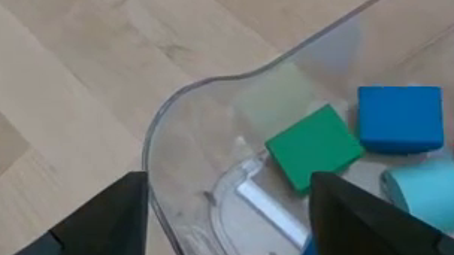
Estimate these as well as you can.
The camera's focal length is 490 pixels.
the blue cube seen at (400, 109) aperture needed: 39 millimetres
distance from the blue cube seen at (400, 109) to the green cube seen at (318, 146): 44 millimetres
